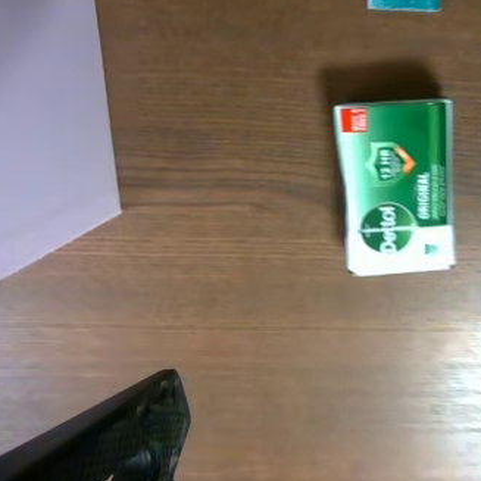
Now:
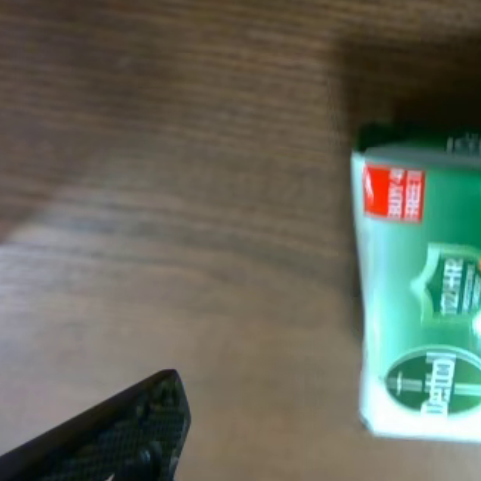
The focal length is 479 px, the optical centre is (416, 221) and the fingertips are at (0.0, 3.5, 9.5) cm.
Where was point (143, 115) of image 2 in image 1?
[227, 115]
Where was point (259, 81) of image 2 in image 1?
[286, 92]
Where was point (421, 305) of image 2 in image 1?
[372, 177]
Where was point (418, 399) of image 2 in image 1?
[378, 242]
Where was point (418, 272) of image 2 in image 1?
[368, 158]
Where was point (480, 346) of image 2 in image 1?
[404, 199]
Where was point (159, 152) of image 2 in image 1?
[232, 135]
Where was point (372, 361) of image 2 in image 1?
[352, 220]
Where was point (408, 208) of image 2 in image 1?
[360, 126]
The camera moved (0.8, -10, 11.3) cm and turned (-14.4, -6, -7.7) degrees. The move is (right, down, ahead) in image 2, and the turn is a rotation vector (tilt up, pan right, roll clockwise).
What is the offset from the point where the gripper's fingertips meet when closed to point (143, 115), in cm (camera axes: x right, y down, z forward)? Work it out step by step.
In image 1: (227, 115)
Lens distortion: small
With the camera's turn undone = (227, 115) rotated by (14.4, 6, 7.7) degrees = (292, -39)
Parallax in y = -39 - 115 = -154 px
Pixels from centre = -39 - 221 = -260 px
Depth = (focal length * move down - pixels from centre * move ahead) / parallax = (479 * (-10) - (-260) * 11.3) / (-154) = (-4790 - (-2938)) / (-154) = -1852 / (-154) = 12.0 cm
Right of the camera = (x - centre x) * depth / focal length = (143 - 416) * 12.0 / 479 = -6.8 cm
Down from the camera = (y - centre y) * depth / focal length = (115 - 221) * 12.0 / 479 = -2.7 cm
Offset = (right, down, depth) - fingertips = (-6.8, -2.7, 12.0) - (0.0, 3.5, 9.5) = (-6.8, -6.2, 2.5) cm
Is that point where the fingertips would close? no
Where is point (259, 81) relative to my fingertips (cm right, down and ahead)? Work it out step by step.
In image 1: (286, 92)
Lens distortion: small
With the camera's turn undone = (286, 92) rotated by (14.4, 6, 7.7) degrees = (356, -60)
Parallax in y = -60 - 81 = -141 px
Pixels from centre = -60 - 221 = -281 px
Depth = (focal length * move down - pixels from centre * move ahead) / parallax = (479 * (-10) - (-281) * 11.3) / (-141) = (-4790 - (-3175.3)) / (-141) = -1614.7 / (-141) = 11.5 cm
Right of the camera = (x - centre x) * depth / focal length = (259 - 416) * 11.5 / 479 = -3.8 cm
Down from the camera = (y - centre y) * depth / focal length = (81 - 221) * 11.5 / 479 = -3.4 cm
Offset = (right, down, depth) - fingertips = (-3.8, -3.4, 11.5) - (0.0, 3.5, 9.5) = (-3.8, -6.9, 2.0) cm
Is that point where the fingertips would close? no
